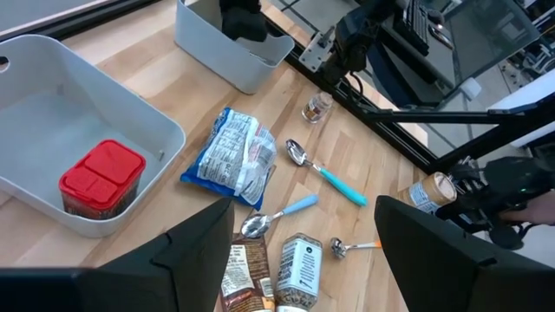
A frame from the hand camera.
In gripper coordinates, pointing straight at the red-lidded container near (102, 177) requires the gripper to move down.
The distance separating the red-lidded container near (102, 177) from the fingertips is 222 mm.
